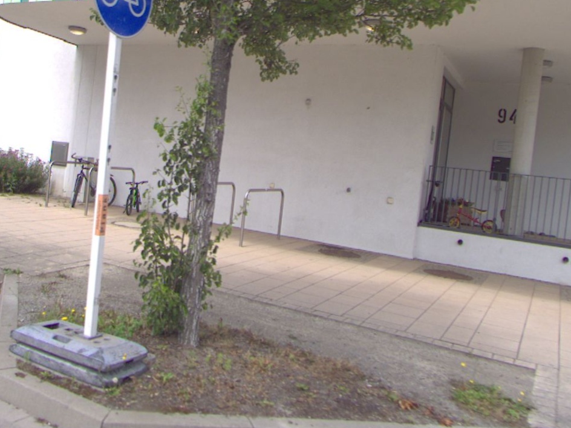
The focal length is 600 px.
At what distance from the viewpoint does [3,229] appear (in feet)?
27.8

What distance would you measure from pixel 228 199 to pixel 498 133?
5958 mm

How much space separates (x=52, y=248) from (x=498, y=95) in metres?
9.96

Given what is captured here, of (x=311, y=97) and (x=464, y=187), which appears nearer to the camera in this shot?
(x=311, y=97)

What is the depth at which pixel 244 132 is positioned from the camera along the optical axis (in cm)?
1194

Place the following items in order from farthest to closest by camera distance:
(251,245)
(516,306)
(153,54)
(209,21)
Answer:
(153,54) > (251,245) > (516,306) > (209,21)

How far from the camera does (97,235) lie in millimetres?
8994

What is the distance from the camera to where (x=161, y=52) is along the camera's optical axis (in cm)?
1270

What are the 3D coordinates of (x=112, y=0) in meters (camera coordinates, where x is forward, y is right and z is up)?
(3.51, -1.07, 1.27)

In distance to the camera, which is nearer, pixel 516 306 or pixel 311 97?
pixel 516 306

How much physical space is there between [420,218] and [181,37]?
701 centimetres

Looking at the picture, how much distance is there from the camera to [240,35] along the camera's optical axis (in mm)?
4296

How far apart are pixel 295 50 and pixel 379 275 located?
4.84 m

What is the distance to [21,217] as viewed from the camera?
9.83 metres

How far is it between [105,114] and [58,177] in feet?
6.57

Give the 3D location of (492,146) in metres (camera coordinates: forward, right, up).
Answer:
(13.50, 4.35, 1.42)

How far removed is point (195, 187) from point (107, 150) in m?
9.77

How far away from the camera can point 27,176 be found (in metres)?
12.8

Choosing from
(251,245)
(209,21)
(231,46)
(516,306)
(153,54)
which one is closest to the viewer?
(231,46)

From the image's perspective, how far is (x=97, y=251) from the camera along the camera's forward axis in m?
7.97

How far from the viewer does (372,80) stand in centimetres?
1091

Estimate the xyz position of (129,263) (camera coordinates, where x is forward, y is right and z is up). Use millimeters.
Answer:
(7424, -1976, -604)

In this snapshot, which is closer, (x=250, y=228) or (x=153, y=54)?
(x=250, y=228)
